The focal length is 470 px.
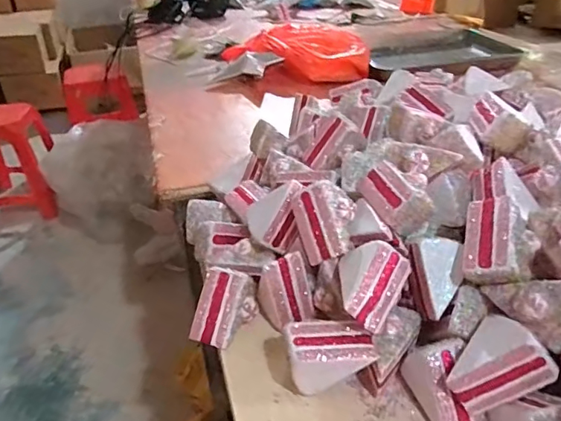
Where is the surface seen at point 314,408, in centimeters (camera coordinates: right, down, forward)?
(3.4, 19.9, 46.9)

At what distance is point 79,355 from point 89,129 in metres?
0.891

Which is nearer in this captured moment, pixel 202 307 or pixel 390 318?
pixel 390 318

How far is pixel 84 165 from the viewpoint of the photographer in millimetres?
1846

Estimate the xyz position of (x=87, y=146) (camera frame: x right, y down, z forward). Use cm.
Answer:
(-76.1, -25.4, 184.4)

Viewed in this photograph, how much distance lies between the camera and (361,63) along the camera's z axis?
117.8 cm

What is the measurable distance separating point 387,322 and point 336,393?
0.091 meters

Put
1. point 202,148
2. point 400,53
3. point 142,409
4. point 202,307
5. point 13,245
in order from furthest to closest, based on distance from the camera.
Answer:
point 13,245
point 400,53
point 142,409
point 202,148
point 202,307

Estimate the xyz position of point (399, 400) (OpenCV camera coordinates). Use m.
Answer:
(0.121, 0.192, 0.474)

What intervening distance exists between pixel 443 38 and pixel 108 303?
1.369m

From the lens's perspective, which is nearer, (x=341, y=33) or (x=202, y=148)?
(x=202, y=148)

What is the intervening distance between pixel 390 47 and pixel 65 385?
1366mm

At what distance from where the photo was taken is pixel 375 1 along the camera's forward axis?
201.0 centimetres

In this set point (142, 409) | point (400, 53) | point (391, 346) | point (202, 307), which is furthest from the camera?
point (400, 53)

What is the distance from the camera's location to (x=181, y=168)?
83.5cm

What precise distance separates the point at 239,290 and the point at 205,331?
0.060 m

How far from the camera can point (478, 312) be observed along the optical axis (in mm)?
470

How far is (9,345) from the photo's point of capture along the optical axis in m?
1.393

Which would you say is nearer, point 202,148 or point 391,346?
point 391,346

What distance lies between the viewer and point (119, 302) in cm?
151.8

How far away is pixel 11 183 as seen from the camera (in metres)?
2.124

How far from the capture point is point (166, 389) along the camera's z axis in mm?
1256

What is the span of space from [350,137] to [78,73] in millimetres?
2182
